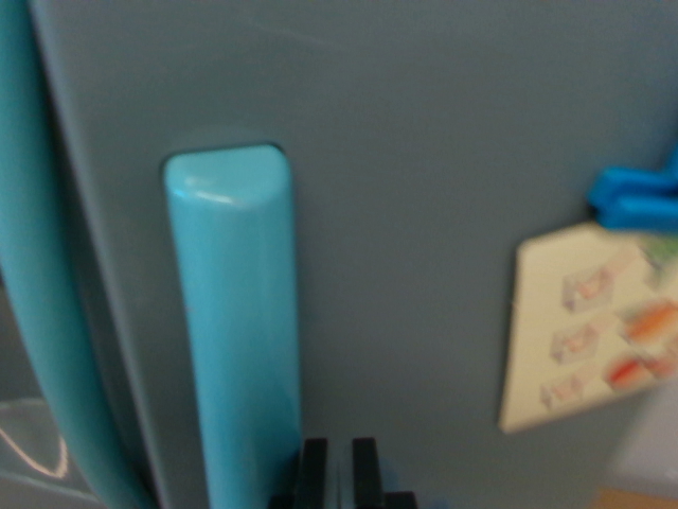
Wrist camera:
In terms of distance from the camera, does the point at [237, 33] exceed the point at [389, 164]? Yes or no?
No
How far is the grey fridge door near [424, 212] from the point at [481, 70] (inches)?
1.2 inches
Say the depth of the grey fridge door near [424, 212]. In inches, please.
5.4 inches
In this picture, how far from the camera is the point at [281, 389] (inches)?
5.3 inches
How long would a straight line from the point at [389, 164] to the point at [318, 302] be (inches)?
1.4 inches
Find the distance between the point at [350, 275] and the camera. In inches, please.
5.6 inches
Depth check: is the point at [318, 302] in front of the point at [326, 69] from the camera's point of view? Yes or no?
No
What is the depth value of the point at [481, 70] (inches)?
4.8 inches
